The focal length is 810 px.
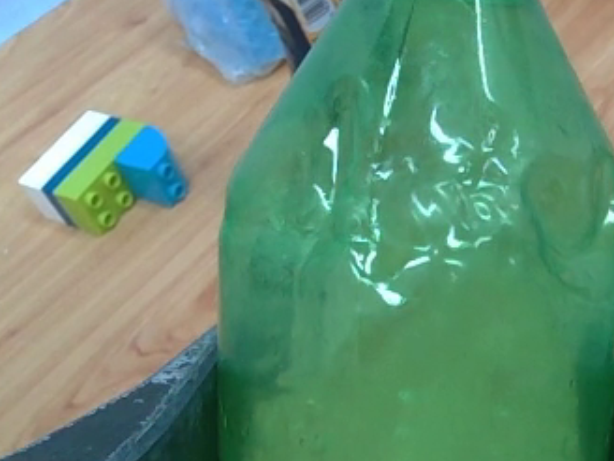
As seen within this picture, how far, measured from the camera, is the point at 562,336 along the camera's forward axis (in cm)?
9.8

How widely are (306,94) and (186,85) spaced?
0.48 metres

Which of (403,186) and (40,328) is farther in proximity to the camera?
(40,328)

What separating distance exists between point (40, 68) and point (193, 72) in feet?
0.43

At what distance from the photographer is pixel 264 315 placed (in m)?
0.10

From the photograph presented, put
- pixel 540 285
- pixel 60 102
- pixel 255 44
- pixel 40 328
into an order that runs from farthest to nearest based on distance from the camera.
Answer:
1. pixel 60 102
2. pixel 255 44
3. pixel 40 328
4. pixel 540 285

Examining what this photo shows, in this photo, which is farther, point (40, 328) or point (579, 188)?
point (40, 328)

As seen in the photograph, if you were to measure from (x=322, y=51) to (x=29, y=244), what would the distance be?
1.409ft

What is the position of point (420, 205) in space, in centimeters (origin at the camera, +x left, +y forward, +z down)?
(-1.4, 9.6, -0.3)

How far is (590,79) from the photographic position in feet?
1.54

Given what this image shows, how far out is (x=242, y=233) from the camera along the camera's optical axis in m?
0.11

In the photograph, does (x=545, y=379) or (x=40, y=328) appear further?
(x=40, y=328)

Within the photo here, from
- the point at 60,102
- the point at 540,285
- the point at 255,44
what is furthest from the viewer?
the point at 60,102

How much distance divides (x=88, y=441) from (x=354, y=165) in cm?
4.3

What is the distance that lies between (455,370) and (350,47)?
0.04 m

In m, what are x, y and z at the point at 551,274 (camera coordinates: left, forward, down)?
(-0.030, 0.096, 0.005)

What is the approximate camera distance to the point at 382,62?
0.334ft

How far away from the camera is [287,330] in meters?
0.10

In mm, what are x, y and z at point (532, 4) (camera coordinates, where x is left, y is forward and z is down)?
(-31, 109, -31)

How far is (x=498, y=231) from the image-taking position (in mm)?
95

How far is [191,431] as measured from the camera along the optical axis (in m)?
0.10

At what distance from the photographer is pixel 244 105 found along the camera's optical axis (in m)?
0.54

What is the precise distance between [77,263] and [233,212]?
0.39 metres
